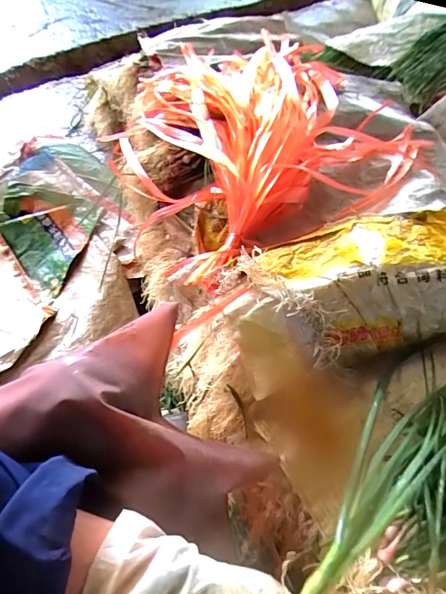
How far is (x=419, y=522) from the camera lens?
0.422m

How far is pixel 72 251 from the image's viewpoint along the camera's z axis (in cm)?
93.8

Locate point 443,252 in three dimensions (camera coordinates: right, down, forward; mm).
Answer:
(305, -62, 542)

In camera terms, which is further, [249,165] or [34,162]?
[34,162]

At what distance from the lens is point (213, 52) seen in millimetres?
1100

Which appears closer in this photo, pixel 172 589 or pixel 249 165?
pixel 172 589

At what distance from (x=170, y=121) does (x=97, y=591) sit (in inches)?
32.11

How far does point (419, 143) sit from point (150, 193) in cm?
60.9

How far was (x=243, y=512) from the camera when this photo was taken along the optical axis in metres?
0.570

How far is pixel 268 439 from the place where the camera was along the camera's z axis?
0.540m

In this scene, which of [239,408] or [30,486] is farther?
[239,408]

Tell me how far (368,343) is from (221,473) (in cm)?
27.6

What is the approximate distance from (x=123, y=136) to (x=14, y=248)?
1.314ft

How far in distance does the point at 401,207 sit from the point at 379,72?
2.634ft

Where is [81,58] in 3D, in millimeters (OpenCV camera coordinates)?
(-644, -1085, 1781)

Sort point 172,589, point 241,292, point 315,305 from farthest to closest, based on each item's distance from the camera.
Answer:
1. point 241,292
2. point 315,305
3. point 172,589

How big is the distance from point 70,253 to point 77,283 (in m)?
0.085

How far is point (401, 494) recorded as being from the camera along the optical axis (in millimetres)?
368

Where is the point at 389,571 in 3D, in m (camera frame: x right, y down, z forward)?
(0.169, 0.279, 0.399)

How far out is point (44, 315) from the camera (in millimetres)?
862

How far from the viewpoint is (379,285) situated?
1.649 feet

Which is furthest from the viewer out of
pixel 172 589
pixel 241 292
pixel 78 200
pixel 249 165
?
pixel 78 200

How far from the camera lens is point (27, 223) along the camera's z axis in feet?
3.200
